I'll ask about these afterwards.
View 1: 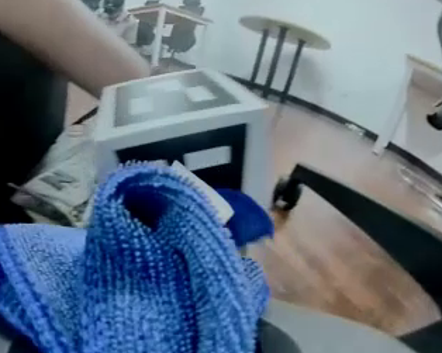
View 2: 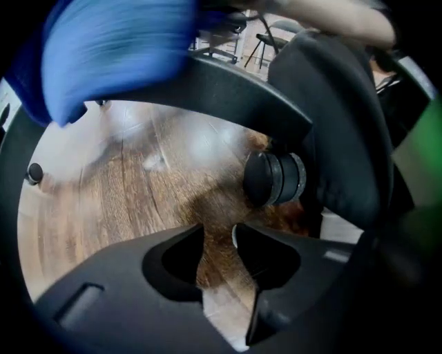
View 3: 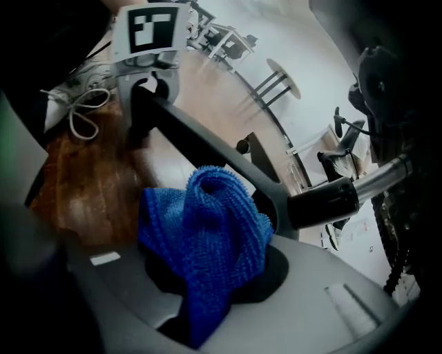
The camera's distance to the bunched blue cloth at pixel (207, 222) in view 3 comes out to 0.065 meters.
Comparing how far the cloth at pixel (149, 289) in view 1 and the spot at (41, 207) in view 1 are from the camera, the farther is the spot at (41, 207) in view 1.
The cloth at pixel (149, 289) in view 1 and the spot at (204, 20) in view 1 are 3.234 meters apart.
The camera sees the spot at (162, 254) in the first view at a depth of 0.059 meters.
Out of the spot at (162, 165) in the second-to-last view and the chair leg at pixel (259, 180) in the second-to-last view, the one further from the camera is the spot at (162, 165) in the second-to-last view.
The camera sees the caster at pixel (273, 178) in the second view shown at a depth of 0.091 meters.
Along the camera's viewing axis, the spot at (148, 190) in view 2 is 0.116 meters out.
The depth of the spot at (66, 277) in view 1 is 0.050 meters.
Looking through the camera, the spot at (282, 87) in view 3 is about 1.595 meters away.
